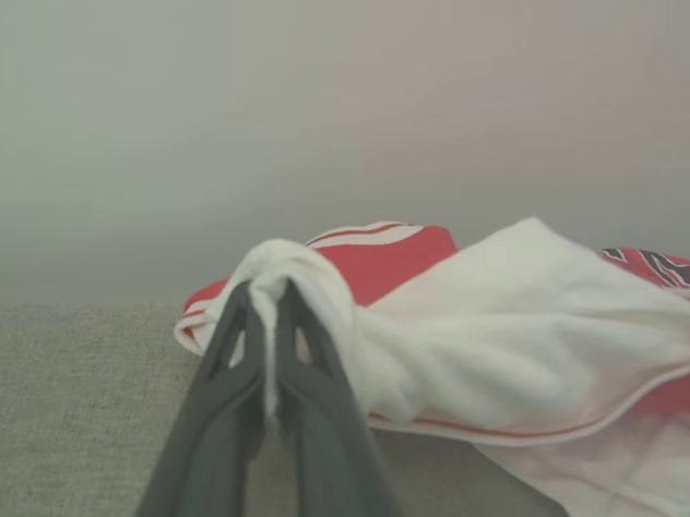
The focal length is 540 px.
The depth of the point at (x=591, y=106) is 363 millimeters.
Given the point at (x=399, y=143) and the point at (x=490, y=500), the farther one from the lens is the point at (x=399, y=143).
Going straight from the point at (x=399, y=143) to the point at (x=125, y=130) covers 180 millimeters.
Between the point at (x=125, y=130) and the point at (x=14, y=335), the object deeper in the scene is the point at (x=125, y=130).
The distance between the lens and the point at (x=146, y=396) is 193 millimeters.
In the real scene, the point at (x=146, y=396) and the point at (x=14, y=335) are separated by 65 millimeters, point to point.
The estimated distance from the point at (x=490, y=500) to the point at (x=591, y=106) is 278 millimeters.
